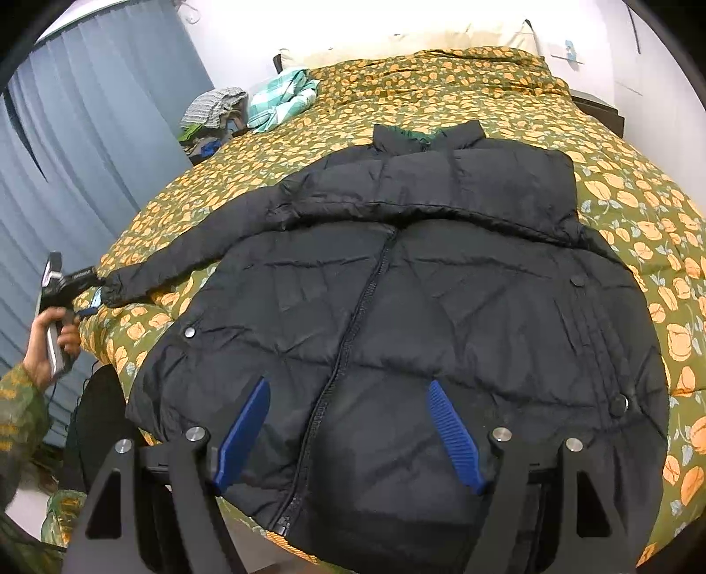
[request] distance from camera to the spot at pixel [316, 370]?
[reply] The photo places the spot at pixel [316, 370] at a depth of 7.4 inches.
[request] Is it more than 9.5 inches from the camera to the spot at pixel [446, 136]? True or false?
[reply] true
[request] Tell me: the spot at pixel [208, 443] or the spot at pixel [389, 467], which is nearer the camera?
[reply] Comparing the spot at pixel [208, 443] and the spot at pixel [389, 467], the smaller distance from the camera belongs to the spot at pixel [208, 443].
